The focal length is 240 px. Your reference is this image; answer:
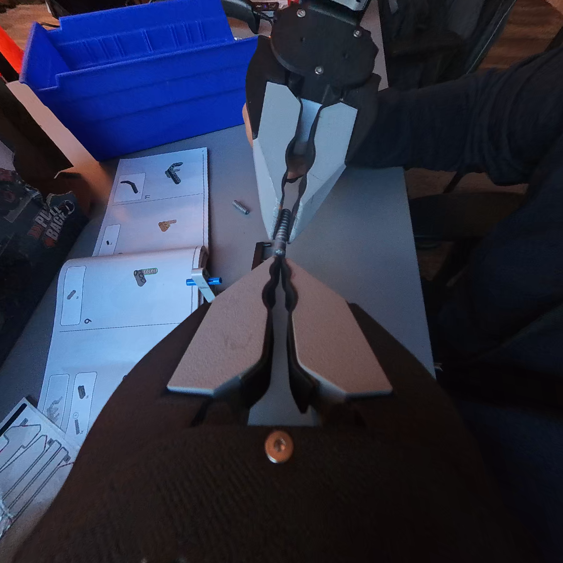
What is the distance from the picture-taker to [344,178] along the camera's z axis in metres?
0.317

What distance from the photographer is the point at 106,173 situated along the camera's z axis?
333 millimetres

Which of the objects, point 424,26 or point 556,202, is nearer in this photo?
point 556,202

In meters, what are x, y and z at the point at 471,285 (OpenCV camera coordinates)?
(0.188, 0.004, 0.235)

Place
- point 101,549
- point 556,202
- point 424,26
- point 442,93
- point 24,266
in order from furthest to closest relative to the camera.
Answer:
point 424,26 → point 442,93 → point 24,266 → point 556,202 → point 101,549

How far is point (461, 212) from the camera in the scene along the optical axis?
1.218 feet

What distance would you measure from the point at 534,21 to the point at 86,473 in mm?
4450

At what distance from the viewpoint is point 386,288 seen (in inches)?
9.31

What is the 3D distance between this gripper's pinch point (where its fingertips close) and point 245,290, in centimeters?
5.5

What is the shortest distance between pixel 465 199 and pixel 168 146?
0.478m

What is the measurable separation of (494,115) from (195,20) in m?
0.481

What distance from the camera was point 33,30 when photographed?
0.326 meters

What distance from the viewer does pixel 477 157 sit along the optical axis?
290 mm

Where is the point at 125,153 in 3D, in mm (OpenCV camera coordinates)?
(-231, -190, 350)

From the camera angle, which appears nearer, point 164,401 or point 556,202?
point 164,401

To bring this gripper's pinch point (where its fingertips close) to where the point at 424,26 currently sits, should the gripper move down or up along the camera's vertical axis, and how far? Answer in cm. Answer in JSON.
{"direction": "up", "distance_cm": 75.0}

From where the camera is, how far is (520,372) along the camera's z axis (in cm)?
17.7

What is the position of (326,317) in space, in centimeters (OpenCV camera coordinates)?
(1.7, 1.3, 8.9)

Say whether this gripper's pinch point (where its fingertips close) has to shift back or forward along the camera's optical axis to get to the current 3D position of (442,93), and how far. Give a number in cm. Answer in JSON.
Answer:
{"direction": "forward", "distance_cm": 12.1}

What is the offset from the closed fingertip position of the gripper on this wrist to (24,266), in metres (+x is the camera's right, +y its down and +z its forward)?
(-0.241, 0.001, 0.069)

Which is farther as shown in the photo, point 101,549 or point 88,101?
point 88,101

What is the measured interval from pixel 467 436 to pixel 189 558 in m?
0.061

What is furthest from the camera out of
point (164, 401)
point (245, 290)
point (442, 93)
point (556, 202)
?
point (442, 93)

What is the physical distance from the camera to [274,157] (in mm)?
152

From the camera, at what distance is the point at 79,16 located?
35.2cm

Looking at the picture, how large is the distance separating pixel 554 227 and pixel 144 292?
329mm

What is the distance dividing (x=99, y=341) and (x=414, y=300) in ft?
0.948
